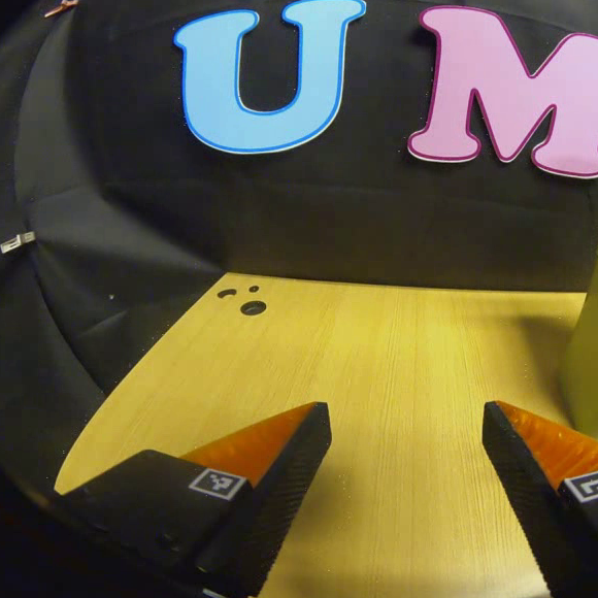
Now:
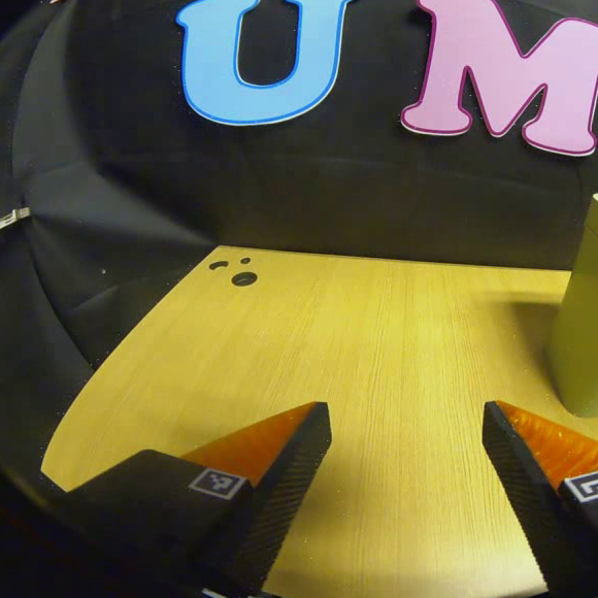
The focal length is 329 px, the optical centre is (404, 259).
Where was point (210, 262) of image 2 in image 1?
[219, 290]
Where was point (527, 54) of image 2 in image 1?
[534, 73]
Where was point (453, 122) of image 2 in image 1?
[461, 148]
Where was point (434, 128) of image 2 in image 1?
[442, 155]
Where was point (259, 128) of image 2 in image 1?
[264, 156]
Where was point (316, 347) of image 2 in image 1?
[327, 378]
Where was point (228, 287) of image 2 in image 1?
[237, 315]
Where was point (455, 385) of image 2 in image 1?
[465, 407]
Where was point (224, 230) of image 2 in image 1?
[231, 258]
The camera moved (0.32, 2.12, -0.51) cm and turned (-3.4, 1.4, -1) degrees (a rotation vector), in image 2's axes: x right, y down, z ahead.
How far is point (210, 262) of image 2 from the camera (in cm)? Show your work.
Same point in image 1: (219, 290)
Lens distortion: too large to triangulate
Estimated depth: about 63.6 cm
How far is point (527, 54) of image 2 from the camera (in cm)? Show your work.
Same point in image 1: (534, 73)
Lens distortion: too large to triangulate
Estimated depth: about 39.4 cm
